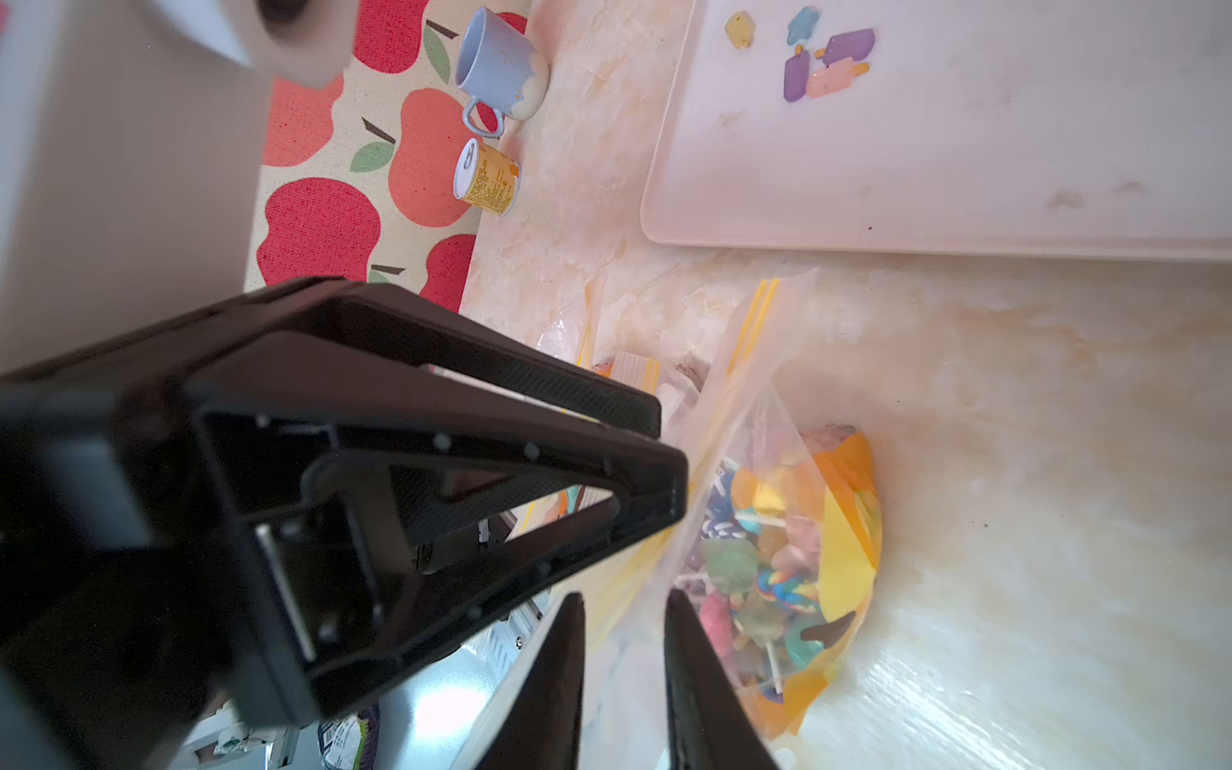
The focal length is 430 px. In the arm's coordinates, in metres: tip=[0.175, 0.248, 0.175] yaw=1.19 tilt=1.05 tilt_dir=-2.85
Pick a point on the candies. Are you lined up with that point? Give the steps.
Candies: at (767, 566)
Going straight down, the gripper lands at: (621, 617)
Offset right in the picture ≈ -0.025 m (measured in the arm's xy plane; from this camera angle, the point appears right of the landing spot)
Offset up in the picture ≈ 0.000 m
Picture right, in the arm's axes = (cos(yaw), sin(yaw)) = (cos(1.19), sin(1.19)) = (0.372, 0.928)
Picture up, in the arm's axes = (-sin(yaw), cos(yaw)) = (-0.928, 0.372)
Move = offset right × picture right + offset up × picture up = -0.025 × (0.372, 0.928) + 0.000 × (-0.928, 0.372) = (-0.009, -0.023) m
Goal = tip + move = (0.175, 0.248) + (-0.009, -0.023) = (0.166, 0.225) m
Distance to move = √((-0.009)² + (-0.023)²) = 0.025 m
Lined up (within 0.02 m)? 0.025 ≥ 0.02, so no
